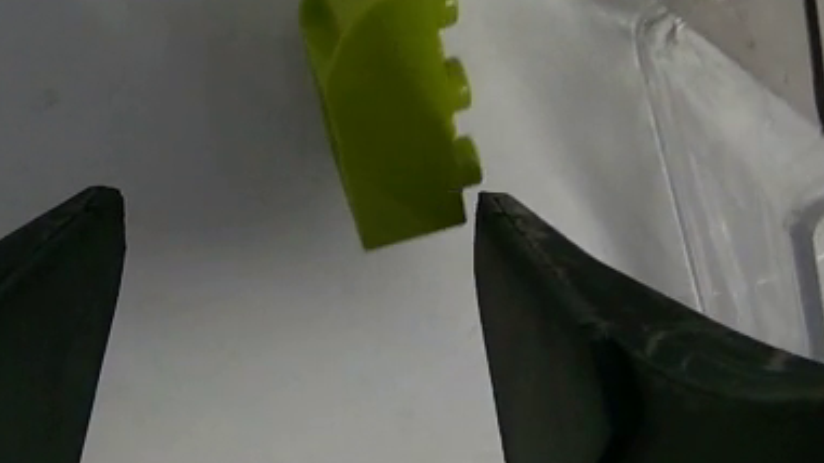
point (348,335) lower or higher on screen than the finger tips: lower
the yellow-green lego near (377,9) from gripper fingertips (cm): 4.0
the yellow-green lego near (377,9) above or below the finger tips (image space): above
